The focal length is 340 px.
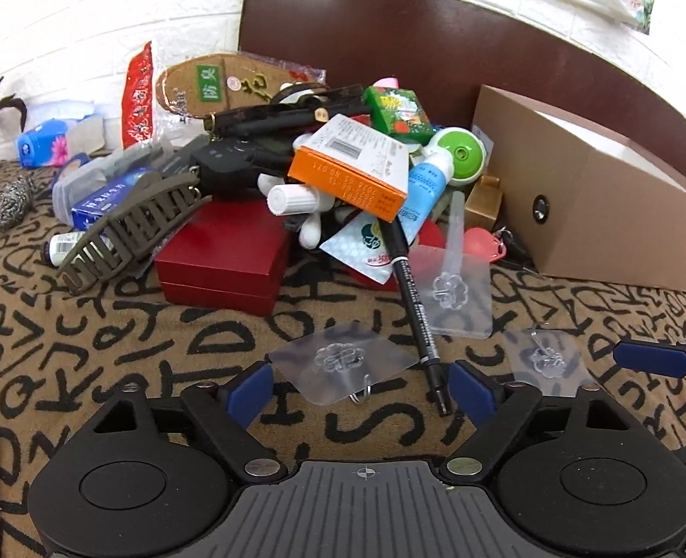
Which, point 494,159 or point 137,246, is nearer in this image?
point 137,246

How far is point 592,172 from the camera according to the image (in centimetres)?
19.2

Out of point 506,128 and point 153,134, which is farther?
point 506,128

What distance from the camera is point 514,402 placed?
0.085 meters

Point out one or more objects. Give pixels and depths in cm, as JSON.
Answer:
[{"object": "letter-patterned tabletop", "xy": [119, 341], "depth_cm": 16.0}, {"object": "black pen", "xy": [414, 312], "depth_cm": 17.0}, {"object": "cardboard box", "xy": [597, 210], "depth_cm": 21.2}]

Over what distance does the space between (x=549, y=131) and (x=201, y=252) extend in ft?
0.930

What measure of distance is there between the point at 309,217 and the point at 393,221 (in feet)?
0.171

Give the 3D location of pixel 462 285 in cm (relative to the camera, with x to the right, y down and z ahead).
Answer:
(7.3, 0.4, 20.0)

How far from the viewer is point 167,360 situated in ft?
0.513

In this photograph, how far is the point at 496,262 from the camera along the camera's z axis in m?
0.257

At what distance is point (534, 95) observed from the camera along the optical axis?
387 millimetres

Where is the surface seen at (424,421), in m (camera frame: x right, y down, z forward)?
(0.036, 0.065, 0.144)

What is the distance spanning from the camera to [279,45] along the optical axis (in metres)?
0.369

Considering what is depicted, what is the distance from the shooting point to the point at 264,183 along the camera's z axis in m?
0.216

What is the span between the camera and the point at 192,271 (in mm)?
173

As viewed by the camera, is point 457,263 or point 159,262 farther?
point 457,263

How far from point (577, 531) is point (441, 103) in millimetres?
480

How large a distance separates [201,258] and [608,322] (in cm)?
29.6
